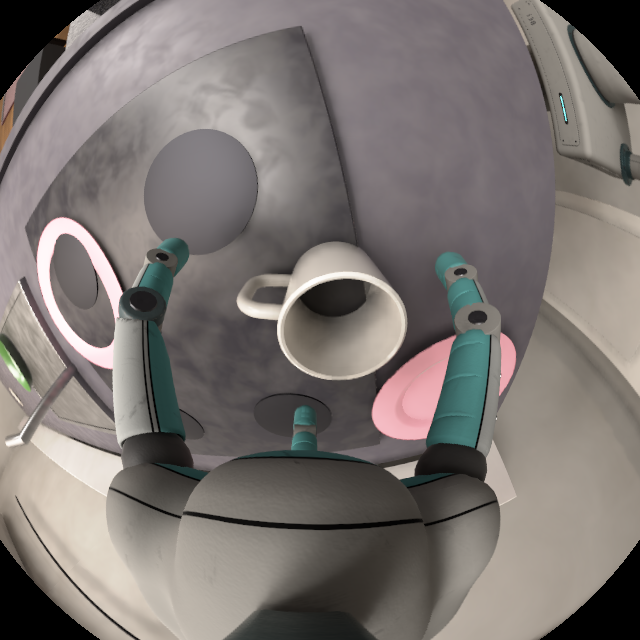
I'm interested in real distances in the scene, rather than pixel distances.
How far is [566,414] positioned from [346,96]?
1019 millimetres

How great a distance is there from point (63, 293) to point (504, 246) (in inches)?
24.69

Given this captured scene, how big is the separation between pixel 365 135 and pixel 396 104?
0.153 ft

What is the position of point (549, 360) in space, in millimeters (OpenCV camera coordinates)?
(958, 169, 630)

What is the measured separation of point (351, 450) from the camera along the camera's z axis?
42.8 cm

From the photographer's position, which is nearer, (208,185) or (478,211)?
(208,185)

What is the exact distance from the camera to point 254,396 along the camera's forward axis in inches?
12.12

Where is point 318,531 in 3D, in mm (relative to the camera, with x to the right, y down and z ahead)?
(0, 23, 18)

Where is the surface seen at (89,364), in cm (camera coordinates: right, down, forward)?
(-47.1, 9.1, 30.6)

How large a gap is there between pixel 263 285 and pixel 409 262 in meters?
0.14

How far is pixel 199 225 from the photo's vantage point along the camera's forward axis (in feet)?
0.59

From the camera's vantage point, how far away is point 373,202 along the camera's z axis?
7.50 inches

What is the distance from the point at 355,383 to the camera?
0.967 ft

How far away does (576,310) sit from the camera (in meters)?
0.52

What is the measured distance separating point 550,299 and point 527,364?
0.33 meters

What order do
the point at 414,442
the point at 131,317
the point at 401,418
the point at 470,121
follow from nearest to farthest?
the point at 131,317
the point at 470,121
the point at 401,418
the point at 414,442

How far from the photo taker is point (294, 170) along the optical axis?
0.16m

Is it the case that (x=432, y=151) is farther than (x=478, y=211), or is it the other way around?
(x=478, y=211)

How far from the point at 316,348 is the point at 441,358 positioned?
18.2 cm

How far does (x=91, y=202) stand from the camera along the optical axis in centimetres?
15.1

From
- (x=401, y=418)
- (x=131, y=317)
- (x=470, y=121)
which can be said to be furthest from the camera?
(x=401, y=418)

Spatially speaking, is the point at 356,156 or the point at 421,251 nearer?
the point at 356,156

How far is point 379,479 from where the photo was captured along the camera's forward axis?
0.091ft
